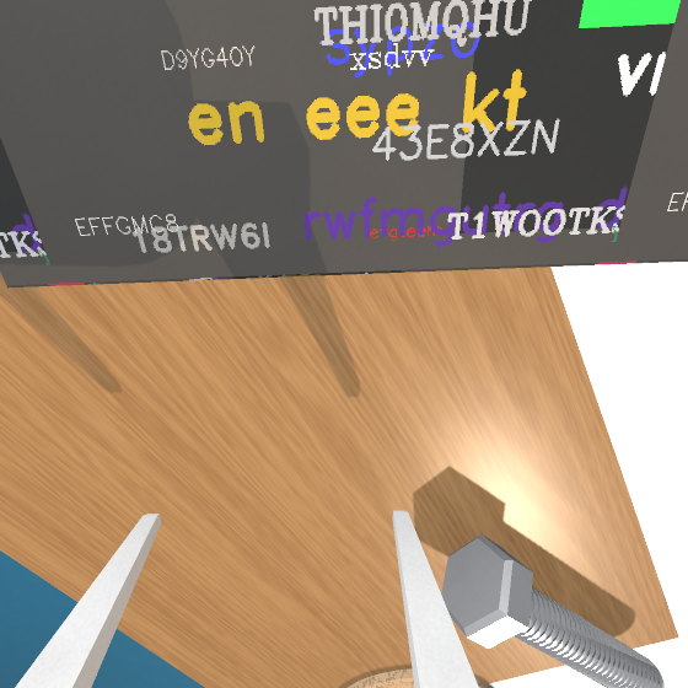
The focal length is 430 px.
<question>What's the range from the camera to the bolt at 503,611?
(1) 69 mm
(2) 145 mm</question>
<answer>2</answer>
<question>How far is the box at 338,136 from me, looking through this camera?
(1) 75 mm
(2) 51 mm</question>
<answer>1</answer>
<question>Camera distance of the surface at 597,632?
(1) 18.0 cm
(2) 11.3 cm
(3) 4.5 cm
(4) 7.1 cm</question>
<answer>1</answer>
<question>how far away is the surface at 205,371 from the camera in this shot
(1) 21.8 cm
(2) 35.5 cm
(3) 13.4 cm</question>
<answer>3</answer>
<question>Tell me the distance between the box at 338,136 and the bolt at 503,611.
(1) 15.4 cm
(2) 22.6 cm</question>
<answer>1</answer>
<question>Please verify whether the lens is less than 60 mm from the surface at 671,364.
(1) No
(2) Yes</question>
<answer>1</answer>
